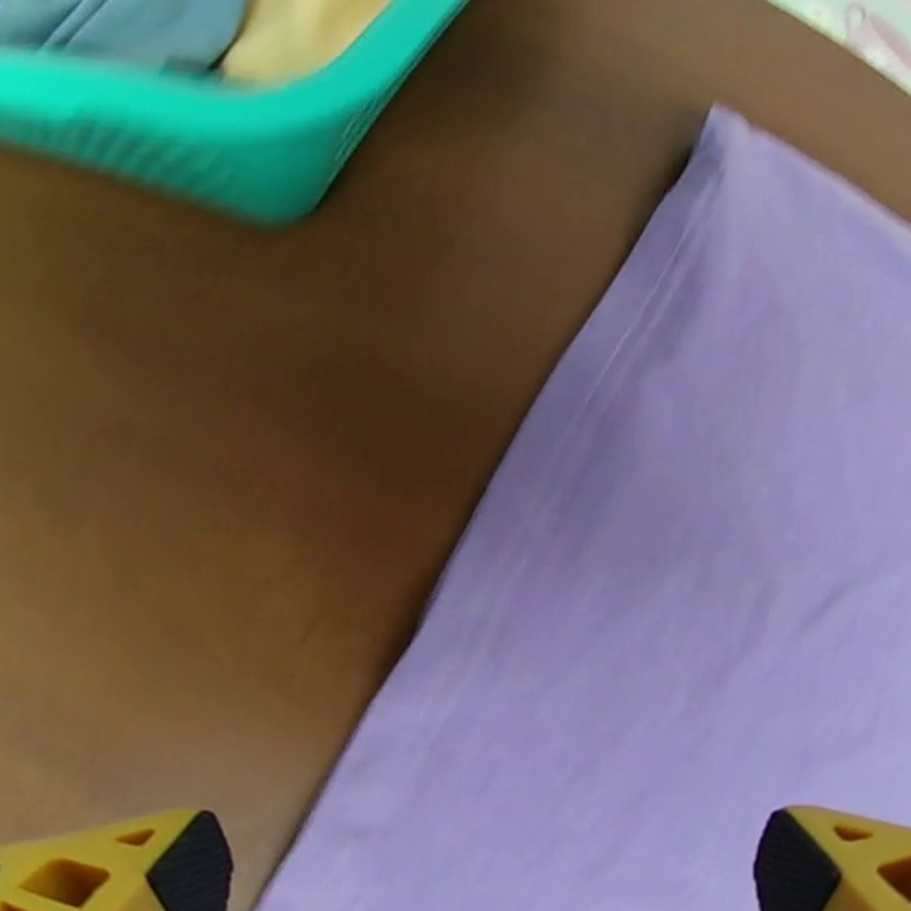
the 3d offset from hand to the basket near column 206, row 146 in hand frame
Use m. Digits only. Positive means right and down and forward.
(-0.062, -0.096, 0.077)
